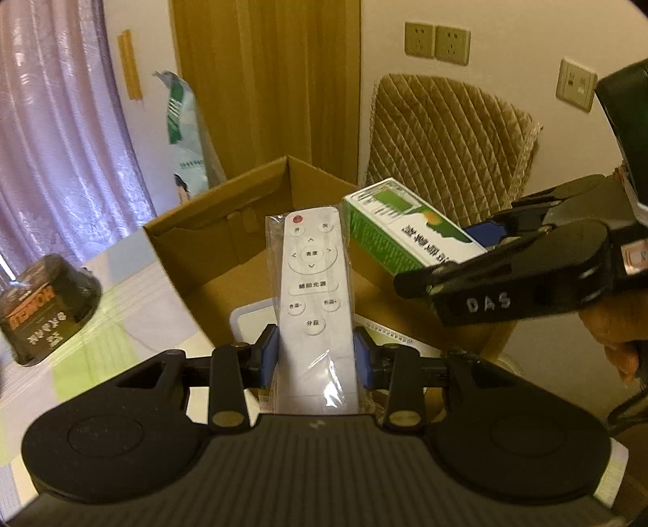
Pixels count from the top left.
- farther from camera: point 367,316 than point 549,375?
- No
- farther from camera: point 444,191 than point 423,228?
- Yes
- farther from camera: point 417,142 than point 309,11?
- Yes
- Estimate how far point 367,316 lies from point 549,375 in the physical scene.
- 79 cm
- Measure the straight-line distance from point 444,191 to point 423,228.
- 52 cm
